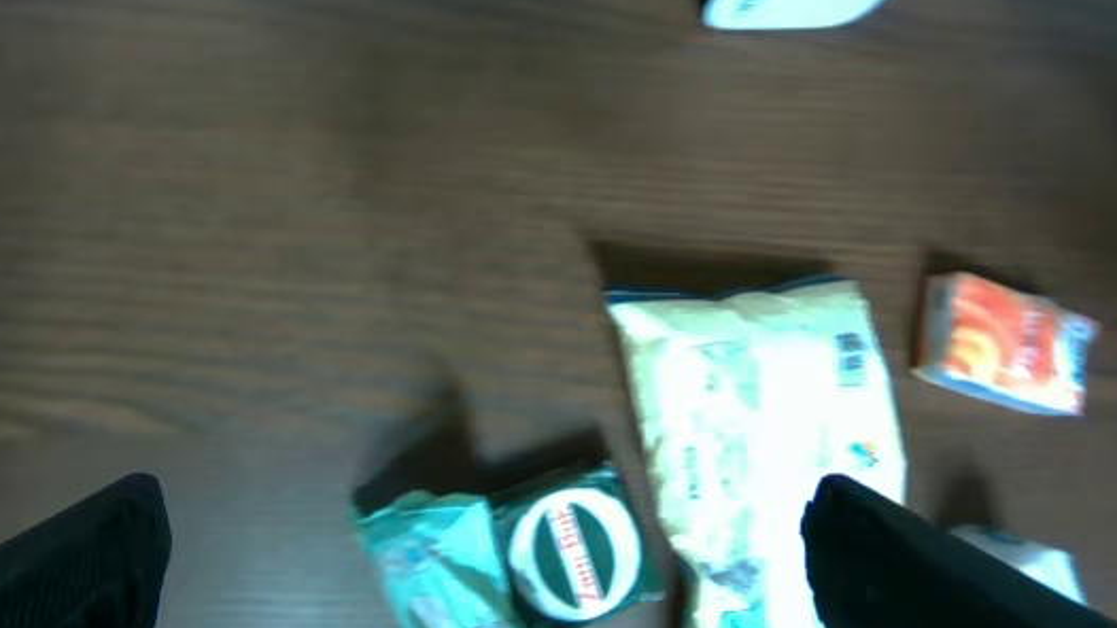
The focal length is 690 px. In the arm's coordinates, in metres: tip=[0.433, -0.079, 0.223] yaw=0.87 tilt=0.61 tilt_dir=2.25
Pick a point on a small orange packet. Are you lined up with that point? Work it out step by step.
Small orange packet: at (1001, 338)
Where the gripper would land if lowered straight down: (414, 413)
Offset right in the image ≈ 0.271 m
Offset up in the image ≈ 0.037 m
Image right, in the arm's axes = (cos(yaw), sin(yaw)) = (cos(0.87), sin(0.87)) = (0.645, 0.764)
Image up, in the arm's axes = (-sin(yaw), cos(yaw)) = (-0.764, 0.645)
Move = offset right × image right + offset up × image up = 0.271 × (0.645, 0.764) + 0.037 × (-0.764, 0.645) = (0.147, 0.231) m
New position = tip + move = (0.433, -0.079) + (0.147, 0.231) = (0.580, 0.152) m
Length of the move = √(0.147² + 0.231²) = 0.274 m
Lined up (within 0.02 m)? 0.274 ≥ 0.02, so no
